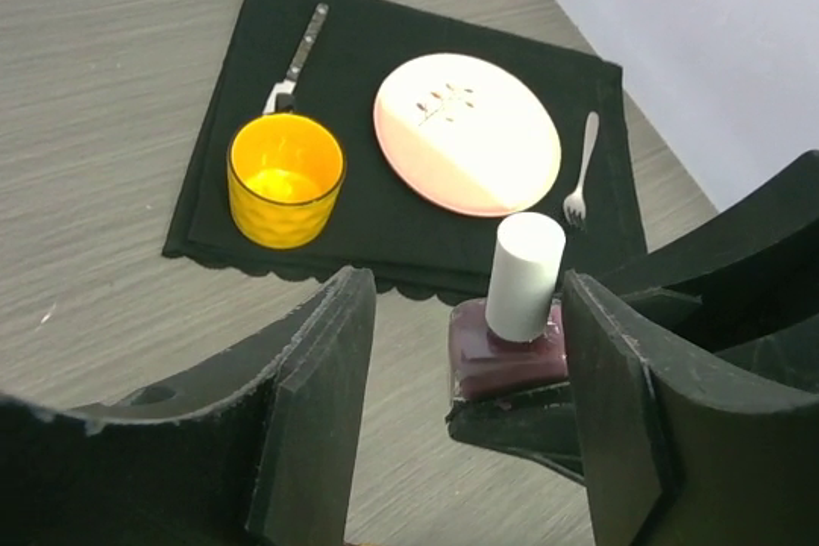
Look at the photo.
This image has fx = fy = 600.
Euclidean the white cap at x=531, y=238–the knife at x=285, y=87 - 518mm.
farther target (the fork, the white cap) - The fork.
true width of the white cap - 15mm.
